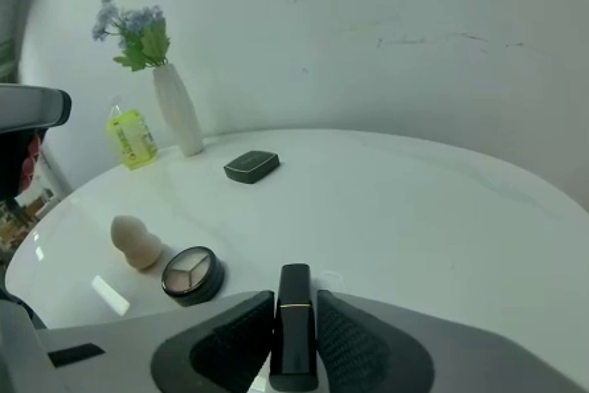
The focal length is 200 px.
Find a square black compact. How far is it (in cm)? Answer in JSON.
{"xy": [252, 166], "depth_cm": 27.9}
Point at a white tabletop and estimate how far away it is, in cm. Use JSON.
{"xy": [462, 237], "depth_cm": 14.1}
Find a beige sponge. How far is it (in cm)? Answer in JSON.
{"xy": [138, 242], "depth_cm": 15.7}
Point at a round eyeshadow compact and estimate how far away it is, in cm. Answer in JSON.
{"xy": [191, 274], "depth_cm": 13.7}
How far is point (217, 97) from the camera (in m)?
0.49
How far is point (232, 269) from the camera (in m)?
0.16
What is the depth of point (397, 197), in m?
0.20
